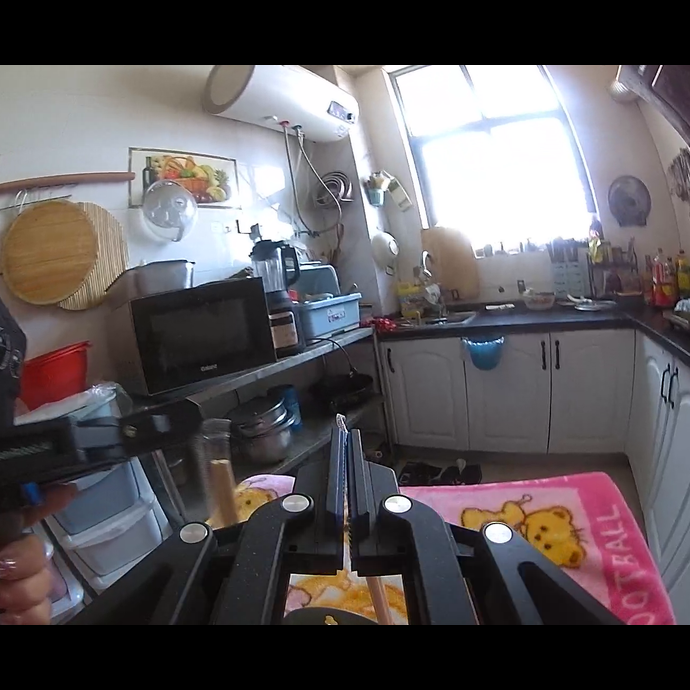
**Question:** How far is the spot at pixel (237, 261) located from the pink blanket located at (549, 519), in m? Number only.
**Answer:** 1.47

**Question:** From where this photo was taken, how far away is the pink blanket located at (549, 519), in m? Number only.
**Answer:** 0.40

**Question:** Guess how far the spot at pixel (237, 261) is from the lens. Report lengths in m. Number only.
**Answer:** 1.41

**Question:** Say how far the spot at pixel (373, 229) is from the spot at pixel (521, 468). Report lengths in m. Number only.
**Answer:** 1.56

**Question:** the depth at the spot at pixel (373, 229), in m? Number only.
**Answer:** 1.86

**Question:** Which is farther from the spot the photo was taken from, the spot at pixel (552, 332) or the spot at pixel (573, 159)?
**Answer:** spot at pixel (573, 159)

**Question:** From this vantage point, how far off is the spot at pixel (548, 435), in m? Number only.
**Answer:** 1.24

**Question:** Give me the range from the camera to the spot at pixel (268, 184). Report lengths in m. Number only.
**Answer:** 1.57

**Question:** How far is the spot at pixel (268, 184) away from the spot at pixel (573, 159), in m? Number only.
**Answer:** 1.83

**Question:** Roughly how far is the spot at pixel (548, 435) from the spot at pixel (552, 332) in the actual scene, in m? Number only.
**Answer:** 0.48

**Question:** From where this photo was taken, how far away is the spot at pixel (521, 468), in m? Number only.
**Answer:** 1.32

